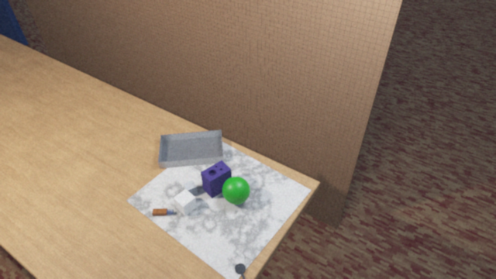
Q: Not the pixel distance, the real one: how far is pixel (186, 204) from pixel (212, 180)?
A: 8.4 centimeters
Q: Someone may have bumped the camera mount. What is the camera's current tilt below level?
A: 43°
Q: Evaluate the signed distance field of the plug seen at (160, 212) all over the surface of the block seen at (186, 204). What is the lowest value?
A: 1.1 centimeters
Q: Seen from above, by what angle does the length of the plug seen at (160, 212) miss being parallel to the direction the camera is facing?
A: 90°
